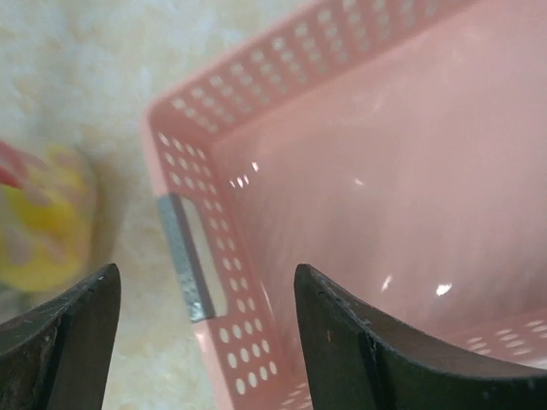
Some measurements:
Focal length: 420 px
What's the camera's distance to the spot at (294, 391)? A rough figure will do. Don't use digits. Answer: two hundred sixty-eight millimetres
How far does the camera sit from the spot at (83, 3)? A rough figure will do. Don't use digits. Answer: four hundred twenty-two millimetres
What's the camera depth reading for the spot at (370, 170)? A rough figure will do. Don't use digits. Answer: two hundred ninety-nine millimetres
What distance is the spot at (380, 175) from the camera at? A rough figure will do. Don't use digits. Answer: two hundred ninety-seven millimetres
